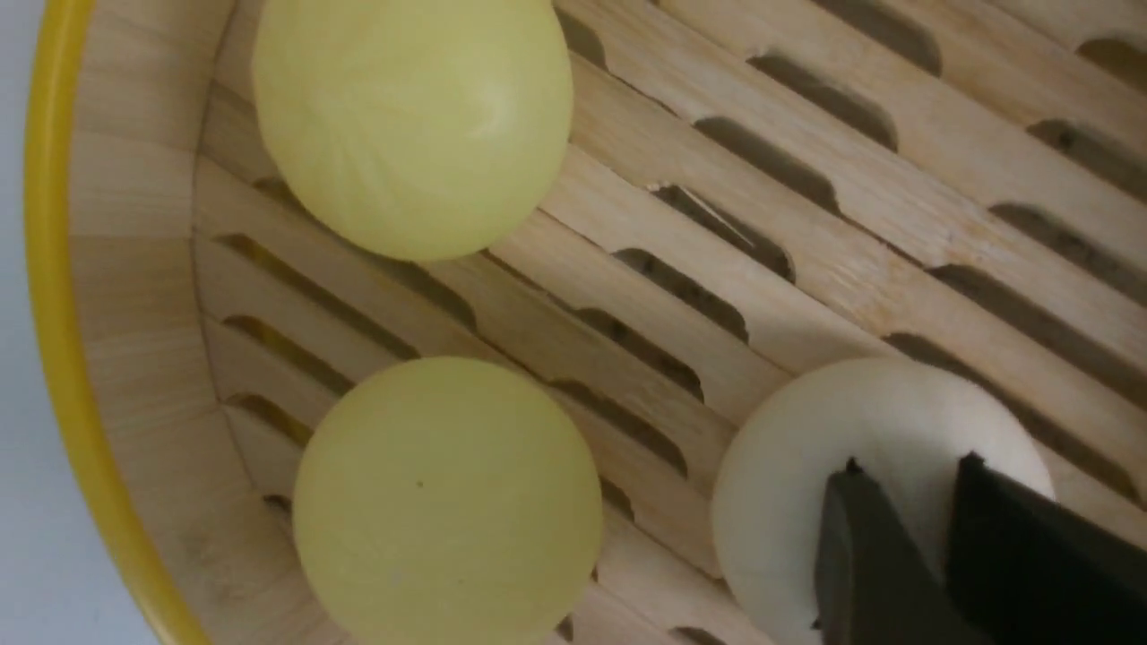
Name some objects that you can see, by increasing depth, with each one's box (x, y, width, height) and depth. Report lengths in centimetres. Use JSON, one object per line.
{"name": "yellow round bun", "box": [253, 0, 320, 261], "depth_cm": 12.8}
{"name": "yellow round bun", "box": [294, 358, 309, 287], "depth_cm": 13.3}
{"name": "bamboo steamer basket", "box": [27, 0, 1120, 645], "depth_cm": 15.0}

